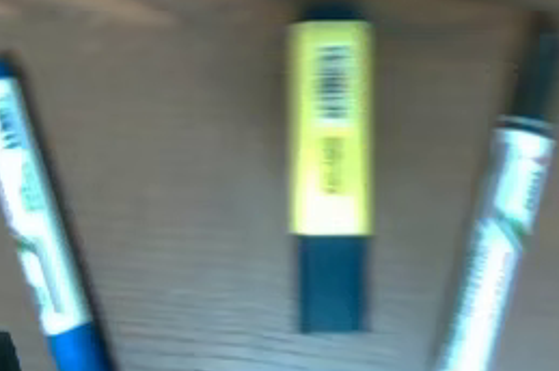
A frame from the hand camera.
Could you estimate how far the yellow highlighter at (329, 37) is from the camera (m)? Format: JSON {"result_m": 0.248}
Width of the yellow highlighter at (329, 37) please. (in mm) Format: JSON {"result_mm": 27}
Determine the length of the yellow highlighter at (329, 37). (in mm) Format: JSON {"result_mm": 118}
